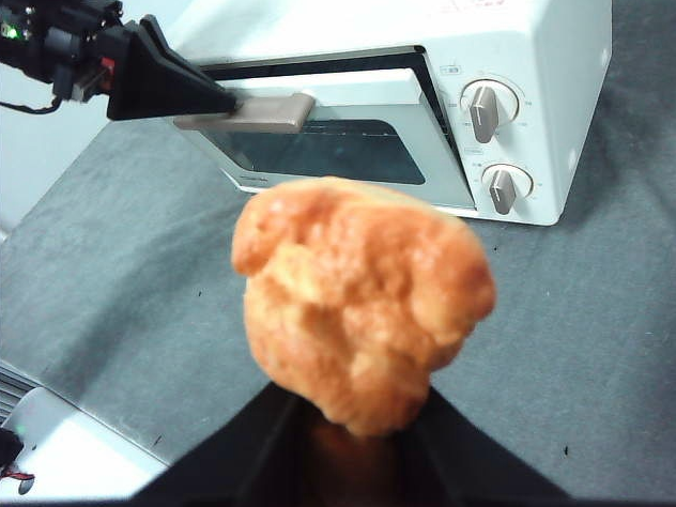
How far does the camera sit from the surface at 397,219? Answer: Approximately 0.084 metres.
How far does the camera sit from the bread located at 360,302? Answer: Approximately 0.081 metres.
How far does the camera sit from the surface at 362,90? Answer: Approximately 0.332 metres.
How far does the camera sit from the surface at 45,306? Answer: Approximately 0.662 metres.
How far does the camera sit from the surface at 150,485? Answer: Approximately 0.071 metres.
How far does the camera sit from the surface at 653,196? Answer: Approximately 0.386 metres.
